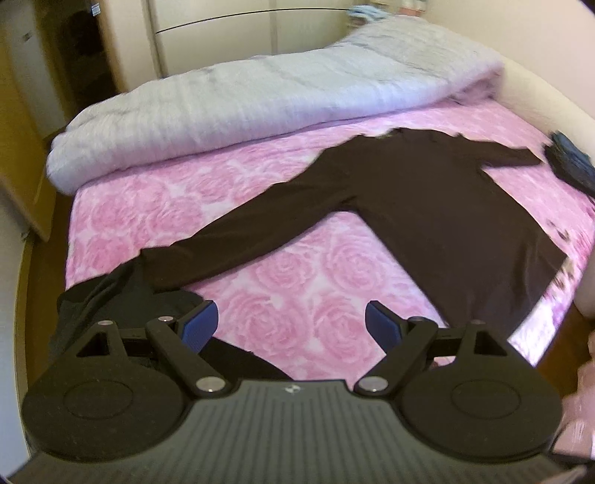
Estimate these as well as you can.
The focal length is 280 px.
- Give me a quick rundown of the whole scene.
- A gripper with two dark jaws and blue pads is facing a bed with a pink floral sheet. A dark brown long-sleeved garment is spread out on the bed, with black fabric bunched up at the left edge and a puffy pale quilt rolled along the far side. Behind the bed there are pale cabinet panels, and a doorway is at the upper left.
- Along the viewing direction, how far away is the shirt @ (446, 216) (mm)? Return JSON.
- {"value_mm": 553}
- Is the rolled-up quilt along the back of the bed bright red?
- No, the rolled-up quilt is a pale white-grey.
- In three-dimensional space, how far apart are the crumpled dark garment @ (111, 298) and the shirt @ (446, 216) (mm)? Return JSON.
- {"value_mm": 674}
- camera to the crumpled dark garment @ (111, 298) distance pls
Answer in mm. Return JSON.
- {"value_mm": 373}
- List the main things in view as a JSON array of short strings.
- ["robot gripper", "bed with floral sheet", "dark brown long-sleeved garment", "black fabric", "rolled pale quilt", "pale cabinet panels", "doorway", "folded dark blue fabric"]
